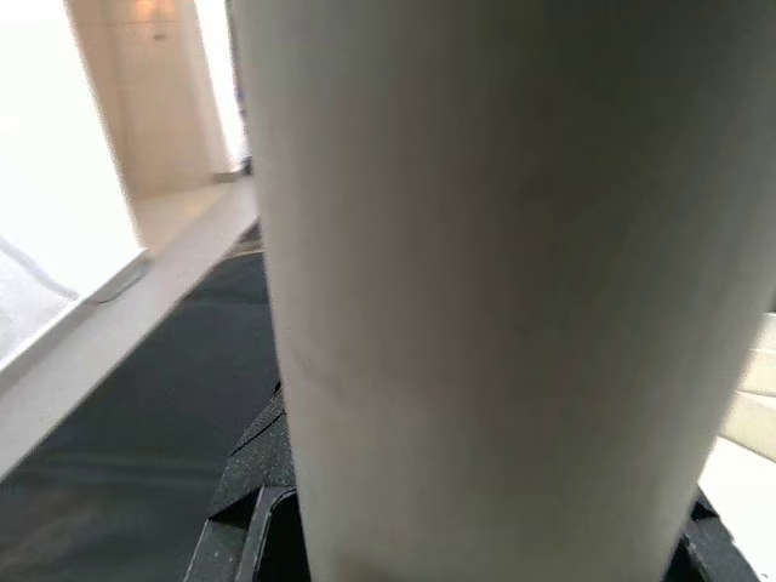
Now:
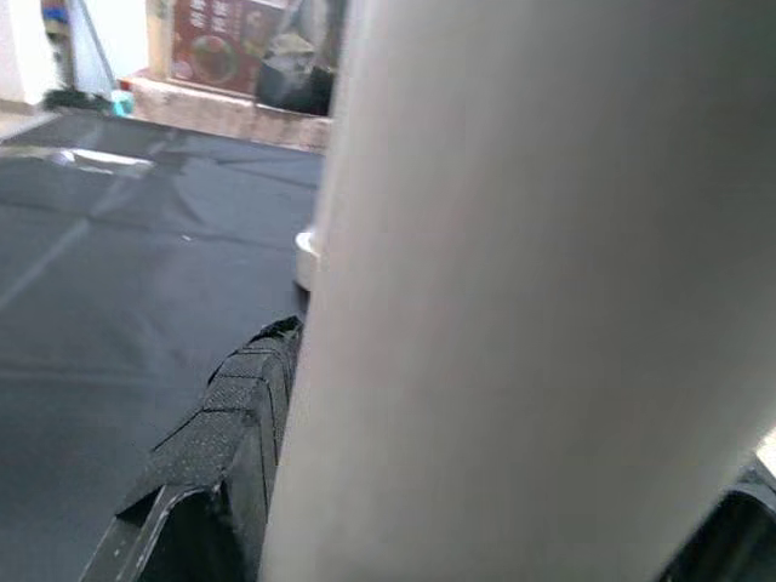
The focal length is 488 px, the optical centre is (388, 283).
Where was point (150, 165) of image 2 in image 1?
hidden
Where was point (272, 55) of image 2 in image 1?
hidden
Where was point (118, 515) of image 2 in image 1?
on the gripper
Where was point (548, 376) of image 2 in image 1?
out of view
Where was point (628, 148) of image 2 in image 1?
out of view
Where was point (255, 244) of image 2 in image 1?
hidden
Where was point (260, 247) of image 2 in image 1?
hidden
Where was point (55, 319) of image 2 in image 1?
hidden
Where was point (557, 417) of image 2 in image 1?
out of view
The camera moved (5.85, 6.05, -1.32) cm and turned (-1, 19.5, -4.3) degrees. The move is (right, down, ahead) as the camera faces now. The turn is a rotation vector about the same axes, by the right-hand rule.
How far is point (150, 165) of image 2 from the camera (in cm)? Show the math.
In image 1: hidden, so can't triangulate
Depth by eye ≈ 58.0 cm
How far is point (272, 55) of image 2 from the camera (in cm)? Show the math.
In image 1: hidden, so can't triangulate
Depth by eye ≈ 101.5 cm
